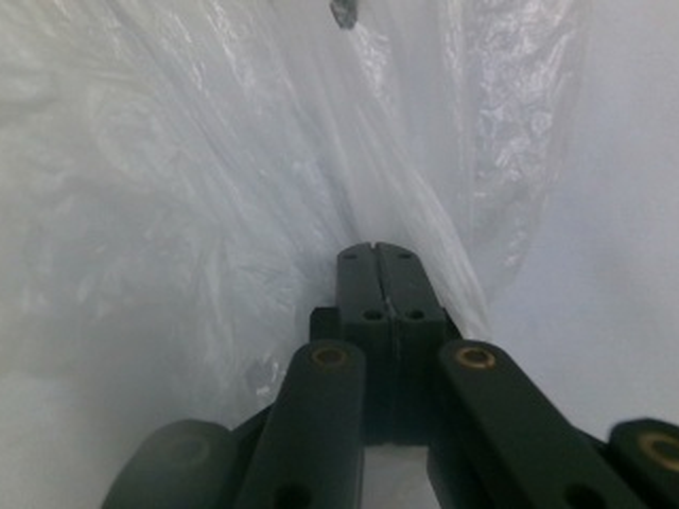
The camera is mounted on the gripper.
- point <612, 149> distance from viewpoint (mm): 134
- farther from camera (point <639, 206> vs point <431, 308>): point <639, 206>
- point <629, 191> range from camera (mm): 134
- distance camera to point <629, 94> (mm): 136
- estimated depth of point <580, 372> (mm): 131
